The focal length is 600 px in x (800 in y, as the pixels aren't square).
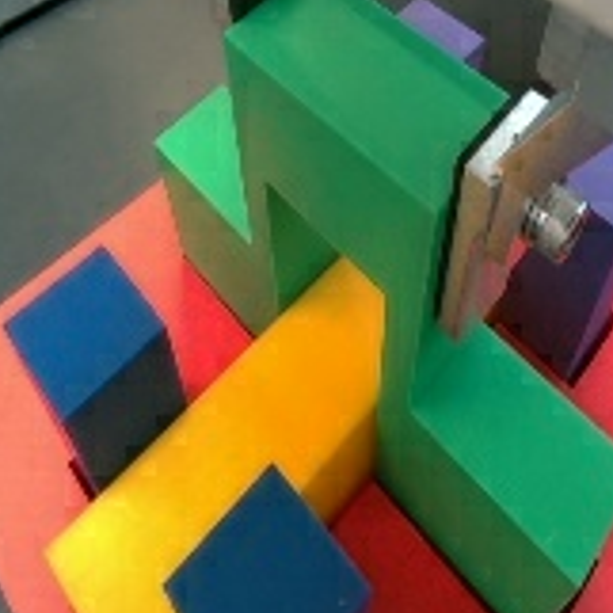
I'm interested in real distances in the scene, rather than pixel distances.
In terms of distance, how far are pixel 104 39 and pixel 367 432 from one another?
1.042ft

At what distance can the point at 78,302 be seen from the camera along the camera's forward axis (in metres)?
0.155

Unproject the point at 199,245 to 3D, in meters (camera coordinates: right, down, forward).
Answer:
(-0.038, -0.016, 0.217)

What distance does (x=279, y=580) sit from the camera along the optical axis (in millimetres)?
119

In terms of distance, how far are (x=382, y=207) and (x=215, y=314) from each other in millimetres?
110

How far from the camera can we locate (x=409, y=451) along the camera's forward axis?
0.547 ft

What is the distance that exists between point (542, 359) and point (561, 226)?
0.360ft

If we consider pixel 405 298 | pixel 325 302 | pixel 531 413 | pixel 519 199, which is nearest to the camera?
pixel 519 199

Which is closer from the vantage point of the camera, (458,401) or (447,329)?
(447,329)

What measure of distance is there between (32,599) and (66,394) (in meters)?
0.062

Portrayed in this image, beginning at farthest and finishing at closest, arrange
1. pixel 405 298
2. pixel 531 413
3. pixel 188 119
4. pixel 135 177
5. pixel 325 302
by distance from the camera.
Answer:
pixel 135 177
pixel 188 119
pixel 325 302
pixel 531 413
pixel 405 298

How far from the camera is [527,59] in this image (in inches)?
13.07

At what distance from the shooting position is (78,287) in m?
0.157

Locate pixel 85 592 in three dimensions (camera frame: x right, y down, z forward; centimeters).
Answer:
(-5.4, 5.3, 14.6)

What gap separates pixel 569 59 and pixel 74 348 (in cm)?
11.9

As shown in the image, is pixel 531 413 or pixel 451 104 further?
pixel 531 413

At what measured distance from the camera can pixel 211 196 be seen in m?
0.194

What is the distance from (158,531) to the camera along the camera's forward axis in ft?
0.499

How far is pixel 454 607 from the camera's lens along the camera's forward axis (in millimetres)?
167

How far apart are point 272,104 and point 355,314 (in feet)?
0.203

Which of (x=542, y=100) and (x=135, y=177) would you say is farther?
(x=135, y=177)

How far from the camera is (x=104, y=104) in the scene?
14.52 inches

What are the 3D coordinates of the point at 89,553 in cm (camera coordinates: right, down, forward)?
(-5.5, 4.7, 15.0)
